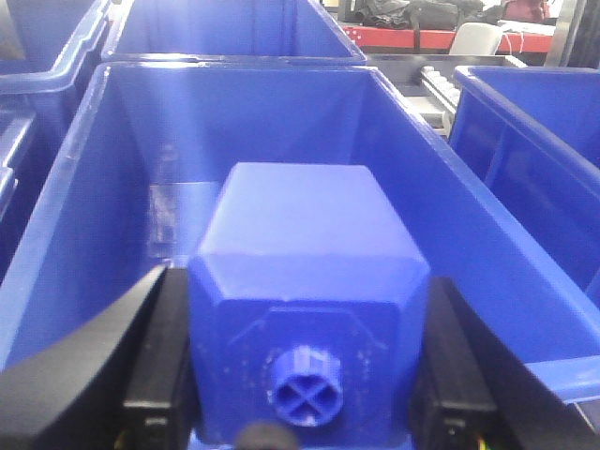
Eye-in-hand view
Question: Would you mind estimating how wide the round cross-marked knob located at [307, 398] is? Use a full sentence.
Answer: In reality, the round cross-marked knob located at [307, 398] is 0.4 inches wide.

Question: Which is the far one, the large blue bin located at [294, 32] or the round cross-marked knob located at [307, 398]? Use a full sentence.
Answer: Looking at the large blue bin located at [294, 32] and the round cross-marked knob located at [307, 398], the one further back is the large blue bin.

